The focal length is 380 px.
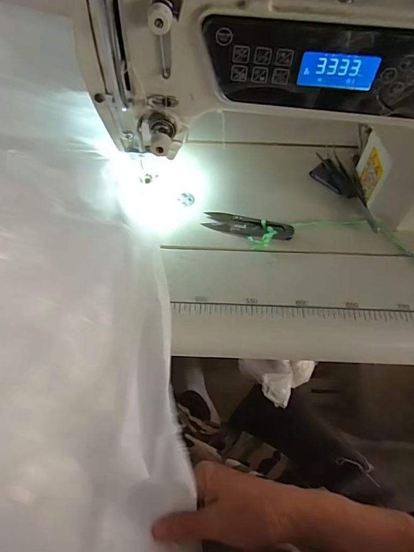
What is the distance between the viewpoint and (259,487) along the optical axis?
30.7 centimetres

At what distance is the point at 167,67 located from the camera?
0.947 ft

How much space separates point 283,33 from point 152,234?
22.1 cm

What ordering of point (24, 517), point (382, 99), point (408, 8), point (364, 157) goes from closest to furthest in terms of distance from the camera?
point (24, 517), point (408, 8), point (382, 99), point (364, 157)

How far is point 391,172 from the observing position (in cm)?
37.7

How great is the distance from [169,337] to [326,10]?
278mm

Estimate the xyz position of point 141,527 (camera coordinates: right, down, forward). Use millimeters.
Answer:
(-47, 181, 274)

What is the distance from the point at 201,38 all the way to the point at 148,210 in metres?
0.191

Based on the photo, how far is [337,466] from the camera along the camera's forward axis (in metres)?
0.452

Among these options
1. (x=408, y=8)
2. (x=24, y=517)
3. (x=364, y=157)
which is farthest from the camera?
(x=364, y=157)

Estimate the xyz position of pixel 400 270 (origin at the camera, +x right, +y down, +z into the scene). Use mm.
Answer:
(202, -6, 394)

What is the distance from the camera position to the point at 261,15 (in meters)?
0.253

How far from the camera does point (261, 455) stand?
19.68 inches

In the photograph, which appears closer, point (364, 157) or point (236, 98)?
point (236, 98)

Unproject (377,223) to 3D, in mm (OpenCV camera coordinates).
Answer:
(191, -58, 422)

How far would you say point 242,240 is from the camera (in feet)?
1.352

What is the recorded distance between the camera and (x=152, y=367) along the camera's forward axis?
0.327 m

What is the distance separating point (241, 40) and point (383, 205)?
23.6 cm

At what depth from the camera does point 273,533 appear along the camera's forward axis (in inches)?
11.59

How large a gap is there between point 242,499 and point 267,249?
232 mm

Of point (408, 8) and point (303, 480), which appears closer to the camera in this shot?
point (408, 8)

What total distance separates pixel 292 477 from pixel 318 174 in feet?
1.207

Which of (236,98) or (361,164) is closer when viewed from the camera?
(236,98)
